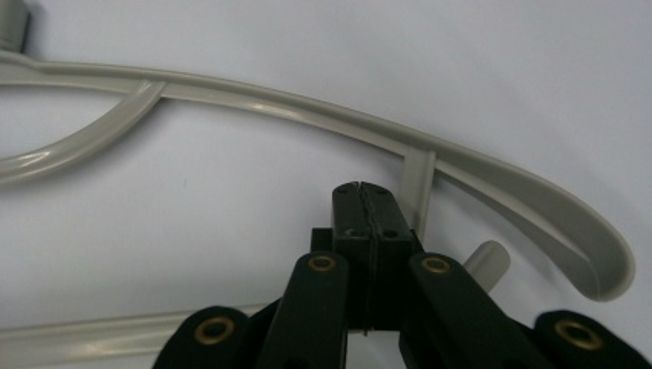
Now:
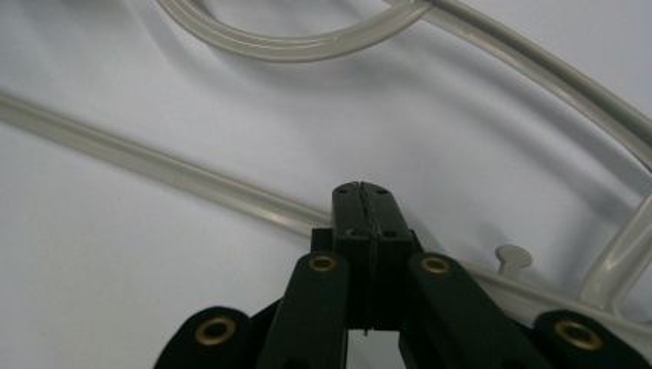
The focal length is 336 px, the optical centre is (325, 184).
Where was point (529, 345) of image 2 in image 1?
on the gripper
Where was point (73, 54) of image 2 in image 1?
out of view
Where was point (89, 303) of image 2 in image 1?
out of view
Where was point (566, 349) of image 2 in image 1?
on the gripper
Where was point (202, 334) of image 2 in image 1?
on the gripper
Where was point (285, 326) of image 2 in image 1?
on the gripper
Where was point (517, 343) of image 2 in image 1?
on the gripper
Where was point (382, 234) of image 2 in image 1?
on the gripper
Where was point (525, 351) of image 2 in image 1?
on the gripper
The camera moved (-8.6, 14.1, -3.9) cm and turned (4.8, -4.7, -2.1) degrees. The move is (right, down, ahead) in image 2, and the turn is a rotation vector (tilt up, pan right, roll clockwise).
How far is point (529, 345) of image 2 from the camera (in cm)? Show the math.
Match in image 1: it moves with the camera, so can't triangulate
Depth ≈ 5.0 cm
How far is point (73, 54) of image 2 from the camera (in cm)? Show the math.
Match in image 1: out of view, so can't triangulate
Depth ≈ 15.6 cm
